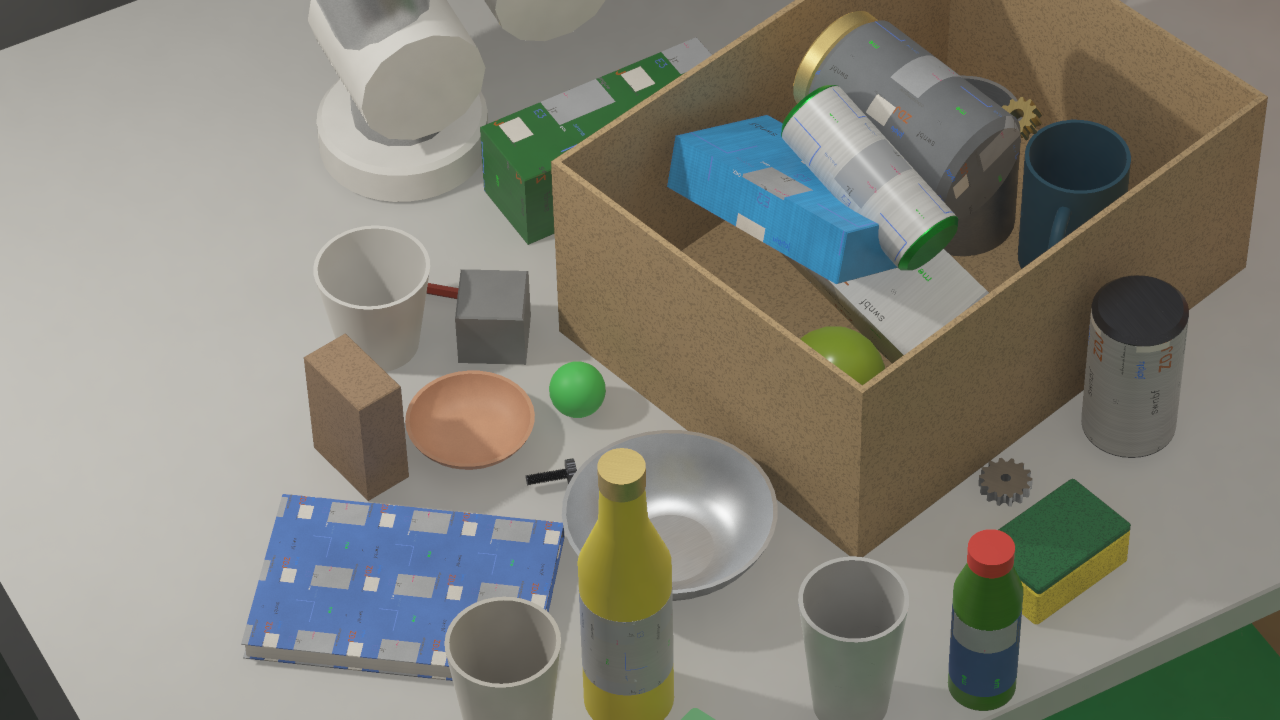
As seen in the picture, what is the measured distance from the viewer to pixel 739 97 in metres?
2.934

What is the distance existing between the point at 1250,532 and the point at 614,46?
660mm

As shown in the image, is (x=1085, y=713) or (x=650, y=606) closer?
(x=650, y=606)

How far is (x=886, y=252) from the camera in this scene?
2797mm

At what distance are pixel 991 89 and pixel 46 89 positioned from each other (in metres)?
0.724

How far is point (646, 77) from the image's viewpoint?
9.921ft

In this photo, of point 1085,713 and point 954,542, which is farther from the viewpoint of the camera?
point 1085,713

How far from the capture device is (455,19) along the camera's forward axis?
297.6cm

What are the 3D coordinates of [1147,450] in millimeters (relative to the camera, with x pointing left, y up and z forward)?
(-351, -63, 2842)

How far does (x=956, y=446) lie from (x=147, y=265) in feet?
2.034

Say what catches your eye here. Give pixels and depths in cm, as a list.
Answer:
- can [869, 176]: 278.9 cm
- mug [1068, 182]: 297.2 cm

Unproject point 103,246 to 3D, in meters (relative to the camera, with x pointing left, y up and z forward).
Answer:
(0.393, 0.083, 3.009)

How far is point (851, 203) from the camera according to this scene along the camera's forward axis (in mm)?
2800

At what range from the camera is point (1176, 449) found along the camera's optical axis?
9.368 ft

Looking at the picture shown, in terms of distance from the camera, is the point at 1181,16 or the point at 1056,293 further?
the point at 1181,16

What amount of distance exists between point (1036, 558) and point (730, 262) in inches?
14.71

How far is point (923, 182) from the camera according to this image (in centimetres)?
279.8

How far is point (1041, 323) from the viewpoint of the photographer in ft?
9.163
